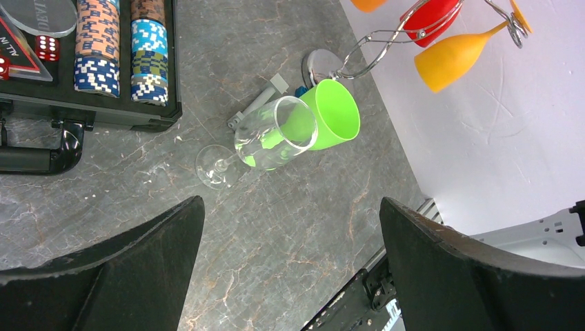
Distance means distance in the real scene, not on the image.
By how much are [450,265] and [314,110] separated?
0.287 meters

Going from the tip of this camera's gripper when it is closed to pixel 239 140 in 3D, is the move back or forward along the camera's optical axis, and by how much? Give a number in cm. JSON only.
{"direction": "forward", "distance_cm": 18.8}

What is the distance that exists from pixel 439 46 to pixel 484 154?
33.5 cm

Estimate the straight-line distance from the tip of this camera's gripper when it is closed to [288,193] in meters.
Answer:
0.358

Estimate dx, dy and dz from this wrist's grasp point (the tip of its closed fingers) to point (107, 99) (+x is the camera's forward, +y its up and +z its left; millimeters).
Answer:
(160, 89, 196)

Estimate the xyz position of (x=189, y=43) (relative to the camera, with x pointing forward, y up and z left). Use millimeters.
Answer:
(458, 191, 166)

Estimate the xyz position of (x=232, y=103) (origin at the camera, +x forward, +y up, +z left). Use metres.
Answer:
(0.481, 0.103, 0.105)

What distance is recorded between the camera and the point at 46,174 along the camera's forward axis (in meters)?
0.295

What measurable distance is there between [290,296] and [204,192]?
0.677ft

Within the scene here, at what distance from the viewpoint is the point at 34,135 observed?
30.3cm

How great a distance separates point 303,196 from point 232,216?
14.5 centimetres

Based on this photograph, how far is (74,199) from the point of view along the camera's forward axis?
31.3cm

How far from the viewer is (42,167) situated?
0.287 m

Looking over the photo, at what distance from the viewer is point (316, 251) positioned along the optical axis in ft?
1.683

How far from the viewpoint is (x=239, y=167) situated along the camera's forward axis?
45.8 cm

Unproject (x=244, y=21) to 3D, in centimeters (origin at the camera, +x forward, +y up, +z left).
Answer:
(54.9, 26.9, 9.7)

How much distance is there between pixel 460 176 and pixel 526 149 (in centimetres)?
15.5

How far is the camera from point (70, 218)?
306 mm

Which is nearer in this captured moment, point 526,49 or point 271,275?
point 271,275

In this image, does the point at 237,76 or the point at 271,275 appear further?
the point at 237,76

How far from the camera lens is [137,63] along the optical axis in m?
0.335

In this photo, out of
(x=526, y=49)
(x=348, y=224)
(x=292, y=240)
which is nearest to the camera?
(x=292, y=240)

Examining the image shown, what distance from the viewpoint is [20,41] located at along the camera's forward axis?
273mm

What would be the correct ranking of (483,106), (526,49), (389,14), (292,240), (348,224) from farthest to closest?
(389,14) → (483,106) → (526,49) → (348,224) → (292,240)

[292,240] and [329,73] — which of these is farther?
[329,73]

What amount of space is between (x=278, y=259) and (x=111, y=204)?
0.791 feet

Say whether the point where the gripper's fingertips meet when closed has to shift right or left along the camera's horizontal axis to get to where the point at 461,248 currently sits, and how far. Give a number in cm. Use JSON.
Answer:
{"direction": "right", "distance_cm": 4.8}
